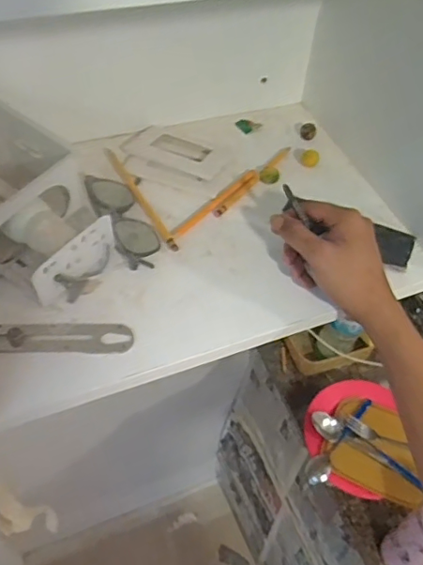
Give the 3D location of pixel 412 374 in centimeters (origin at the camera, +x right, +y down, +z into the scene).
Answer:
(17.1, 7.8, 46.4)

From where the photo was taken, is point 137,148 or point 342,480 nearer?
point 137,148

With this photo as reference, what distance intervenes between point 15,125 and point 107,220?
0.162 meters

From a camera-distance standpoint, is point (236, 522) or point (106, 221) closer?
point (106, 221)

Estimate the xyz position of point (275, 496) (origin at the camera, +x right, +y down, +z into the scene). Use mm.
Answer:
(168, 555, 1457)

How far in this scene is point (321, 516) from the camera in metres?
1.198

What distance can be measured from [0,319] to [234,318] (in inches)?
8.41

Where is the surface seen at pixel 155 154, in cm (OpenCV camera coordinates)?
(-6.7, -15.3, 65.1)

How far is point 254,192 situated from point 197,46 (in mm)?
214

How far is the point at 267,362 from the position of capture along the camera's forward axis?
1.228m

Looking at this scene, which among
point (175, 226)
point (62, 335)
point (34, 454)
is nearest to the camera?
point (62, 335)

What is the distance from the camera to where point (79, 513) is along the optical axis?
183.4cm

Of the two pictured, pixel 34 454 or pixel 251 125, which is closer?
pixel 251 125

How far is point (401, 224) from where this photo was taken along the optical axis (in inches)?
24.14

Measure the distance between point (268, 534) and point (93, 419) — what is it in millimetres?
675

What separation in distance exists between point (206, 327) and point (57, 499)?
59.77 inches

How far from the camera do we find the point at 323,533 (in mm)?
1217

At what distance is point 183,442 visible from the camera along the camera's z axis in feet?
6.354

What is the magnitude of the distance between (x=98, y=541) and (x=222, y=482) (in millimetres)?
435

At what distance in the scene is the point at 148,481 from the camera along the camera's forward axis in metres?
1.908

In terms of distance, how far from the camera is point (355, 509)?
1043 millimetres

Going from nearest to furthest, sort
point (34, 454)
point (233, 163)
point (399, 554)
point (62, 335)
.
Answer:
point (62, 335)
point (233, 163)
point (399, 554)
point (34, 454)

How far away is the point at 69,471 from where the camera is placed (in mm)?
1834
